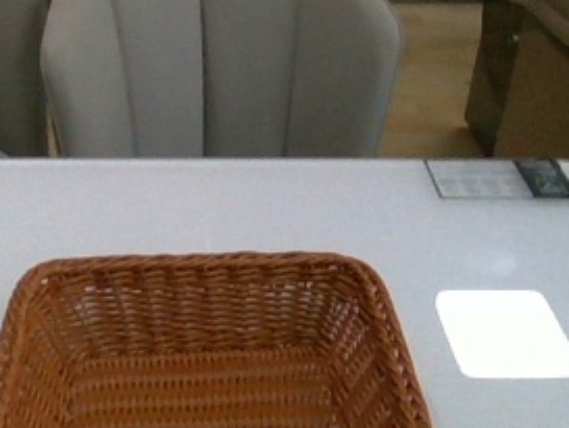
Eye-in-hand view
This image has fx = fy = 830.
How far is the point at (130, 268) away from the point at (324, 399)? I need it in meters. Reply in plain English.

Measured point to point, the point at (130, 268) and the point at (324, 399) are 0.155 m apart.

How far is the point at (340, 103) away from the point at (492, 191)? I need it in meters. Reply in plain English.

Measured point to point, the point at (340, 103) and the point at (492, 191) are 0.287 m apart.

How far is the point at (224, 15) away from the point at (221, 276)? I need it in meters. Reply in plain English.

Measured point to point, the point at (224, 15) and the point at (221, 276) are 0.575 m apart.

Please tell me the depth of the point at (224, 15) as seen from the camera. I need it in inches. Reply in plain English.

Looking through the camera, the point at (224, 15) is about 41.7 in away.

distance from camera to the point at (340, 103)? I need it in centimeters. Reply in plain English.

The range from the camera to the point at (340, 103) is 106.0 cm.

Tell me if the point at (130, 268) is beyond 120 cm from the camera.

No

